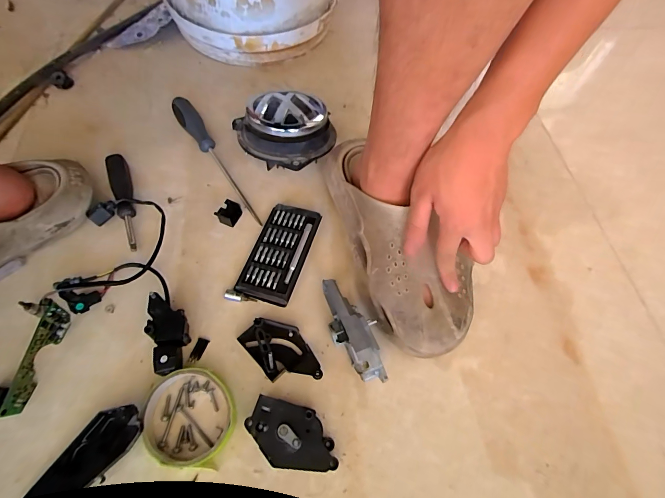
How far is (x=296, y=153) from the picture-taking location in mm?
450

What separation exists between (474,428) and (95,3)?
0.939 metres

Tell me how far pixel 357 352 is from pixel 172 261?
24.6 cm

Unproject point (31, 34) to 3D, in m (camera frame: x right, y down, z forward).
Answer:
(-0.534, -0.380, 0.608)

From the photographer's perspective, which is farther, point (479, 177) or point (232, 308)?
point (232, 308)

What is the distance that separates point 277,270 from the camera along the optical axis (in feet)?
1.311

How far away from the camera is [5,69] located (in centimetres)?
55.7

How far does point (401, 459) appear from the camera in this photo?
334 mm

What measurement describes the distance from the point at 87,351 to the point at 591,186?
0.700m

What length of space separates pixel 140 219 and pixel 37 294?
132mm

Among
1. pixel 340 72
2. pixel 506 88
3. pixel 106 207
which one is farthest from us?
pixel 340 72

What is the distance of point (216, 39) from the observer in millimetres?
543

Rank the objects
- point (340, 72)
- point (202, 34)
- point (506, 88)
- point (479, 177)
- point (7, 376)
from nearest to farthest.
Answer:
point (506, 88) < point (479, 177) < point (7, 376) < point (202, 34) < point (340, 72)

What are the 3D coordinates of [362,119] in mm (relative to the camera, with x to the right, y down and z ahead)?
(49, -213, 562)

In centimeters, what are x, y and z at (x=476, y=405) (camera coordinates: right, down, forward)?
(15.2, 16.4, 36.2)

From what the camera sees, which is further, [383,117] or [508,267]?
[508,267]

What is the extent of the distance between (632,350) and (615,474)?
0.141m

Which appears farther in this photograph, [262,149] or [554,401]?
[262,149]

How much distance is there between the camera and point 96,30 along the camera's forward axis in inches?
24.09

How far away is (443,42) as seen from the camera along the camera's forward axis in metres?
0.211

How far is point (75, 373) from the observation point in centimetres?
35.3

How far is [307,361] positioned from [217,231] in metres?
0.203

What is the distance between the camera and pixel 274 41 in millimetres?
555
